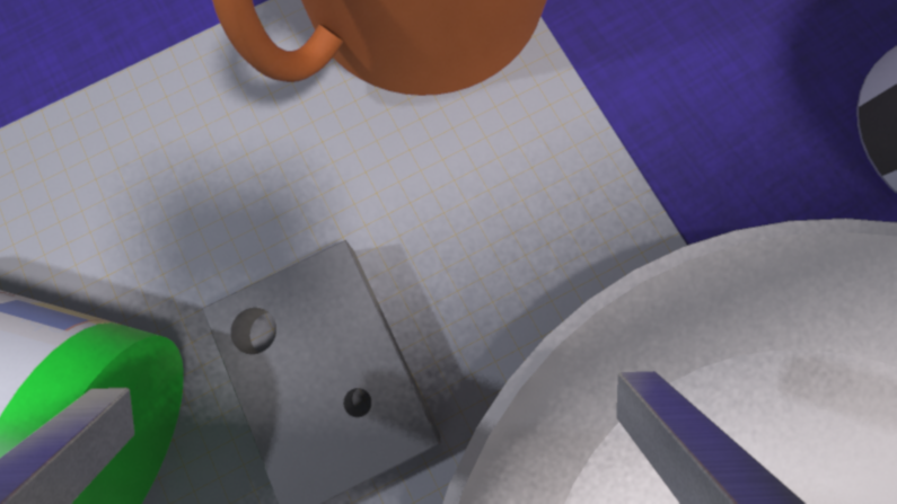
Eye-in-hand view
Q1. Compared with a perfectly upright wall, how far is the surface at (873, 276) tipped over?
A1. 50 deg

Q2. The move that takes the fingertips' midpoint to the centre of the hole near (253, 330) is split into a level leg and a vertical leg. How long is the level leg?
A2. 4.9 cm

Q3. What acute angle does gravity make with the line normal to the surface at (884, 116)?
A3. 90 deg

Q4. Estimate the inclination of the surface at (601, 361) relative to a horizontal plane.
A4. 38 deg

